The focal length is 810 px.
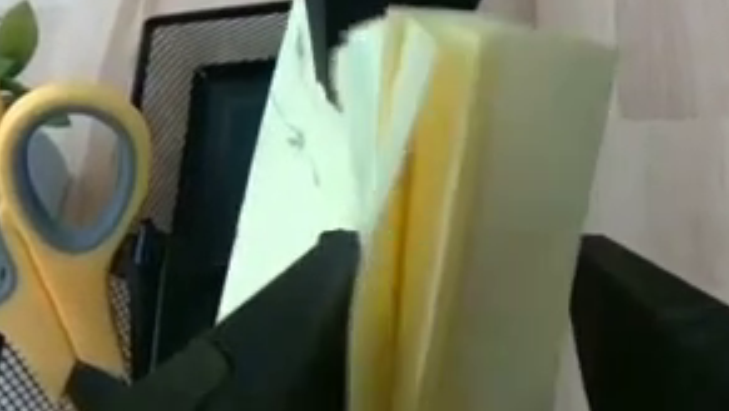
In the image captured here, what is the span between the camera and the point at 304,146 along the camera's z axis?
0.122 m

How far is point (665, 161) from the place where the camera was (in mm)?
300

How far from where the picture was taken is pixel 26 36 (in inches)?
10.78

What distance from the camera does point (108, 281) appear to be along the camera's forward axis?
0.762 feet

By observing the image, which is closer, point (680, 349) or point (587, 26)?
point (680, 349)

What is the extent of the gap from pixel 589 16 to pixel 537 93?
10.46 inches

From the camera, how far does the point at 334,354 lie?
0.273 ft

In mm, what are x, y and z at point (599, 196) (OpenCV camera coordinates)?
(89, -4, 303)

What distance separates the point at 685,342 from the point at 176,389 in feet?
0.146

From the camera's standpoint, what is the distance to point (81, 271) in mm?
224

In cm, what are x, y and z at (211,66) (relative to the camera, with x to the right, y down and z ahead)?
(-6.8, -6.3, 36.3)

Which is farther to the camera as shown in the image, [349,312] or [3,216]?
[3,216]

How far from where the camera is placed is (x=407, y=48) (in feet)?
0.278

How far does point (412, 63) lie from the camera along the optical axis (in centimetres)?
8.4

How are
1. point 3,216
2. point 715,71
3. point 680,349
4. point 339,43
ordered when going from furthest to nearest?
point 715,71 > point 3,216 > point 339,43 > point 680,349

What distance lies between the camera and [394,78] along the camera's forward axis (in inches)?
3.39

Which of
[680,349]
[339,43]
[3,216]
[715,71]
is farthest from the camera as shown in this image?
[715,71]

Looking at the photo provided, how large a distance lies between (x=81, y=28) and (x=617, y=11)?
254mm

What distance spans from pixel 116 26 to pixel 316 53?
0.311 metres

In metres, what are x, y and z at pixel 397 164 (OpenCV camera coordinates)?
(0.003, -0.004, 0.085)

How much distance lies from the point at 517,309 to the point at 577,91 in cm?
2.3

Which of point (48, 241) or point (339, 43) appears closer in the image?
point (339, 43)
